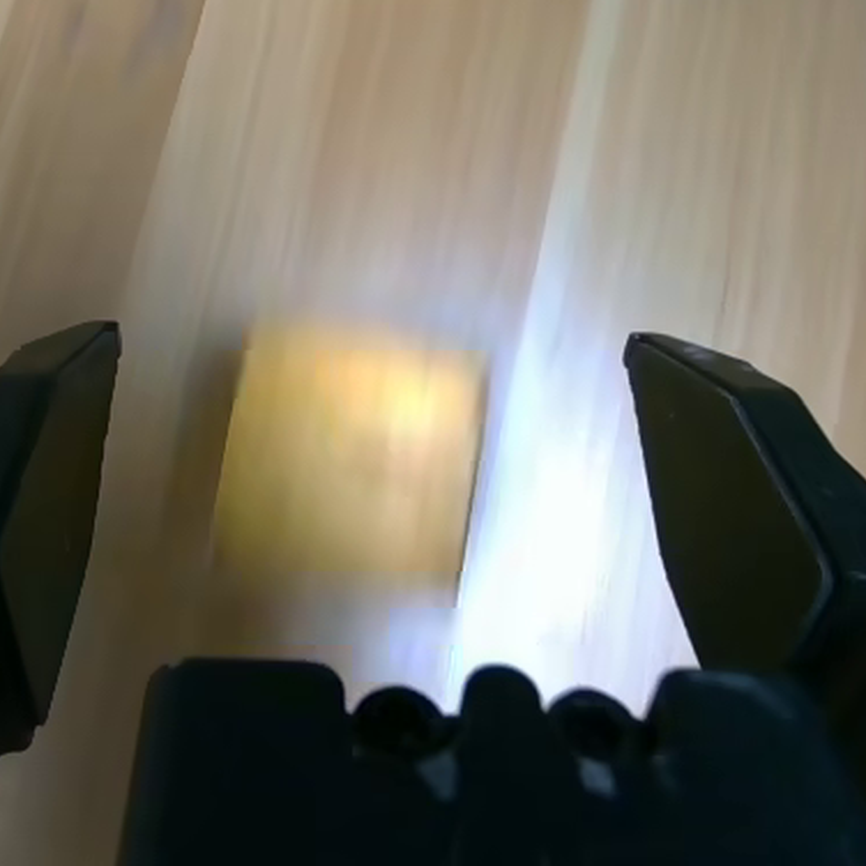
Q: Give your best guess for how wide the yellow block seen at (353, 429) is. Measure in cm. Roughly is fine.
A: about 4 centimeters
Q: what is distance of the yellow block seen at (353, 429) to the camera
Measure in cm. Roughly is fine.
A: about 14 centimeters
